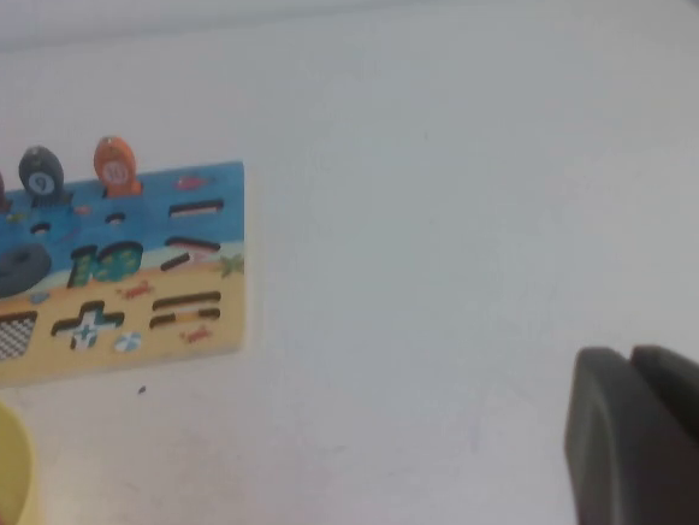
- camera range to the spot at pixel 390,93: 57 cm
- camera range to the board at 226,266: 41 cm
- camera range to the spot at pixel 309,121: 55 cm
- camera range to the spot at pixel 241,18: 74 cm
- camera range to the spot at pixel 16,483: 28 cm
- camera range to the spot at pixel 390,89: 57 cm
